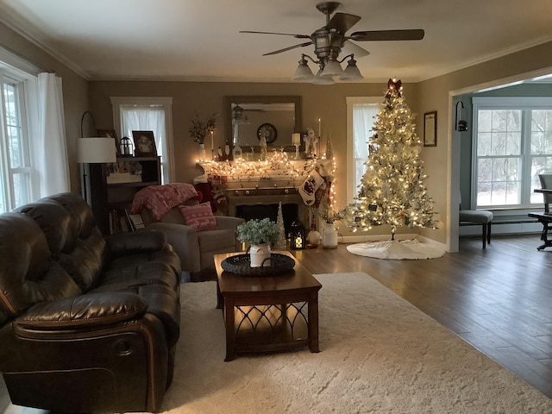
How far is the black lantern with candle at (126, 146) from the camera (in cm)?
608.6
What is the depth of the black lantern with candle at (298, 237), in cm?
650.0
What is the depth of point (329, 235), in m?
6.533
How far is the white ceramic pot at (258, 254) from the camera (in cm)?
335.2
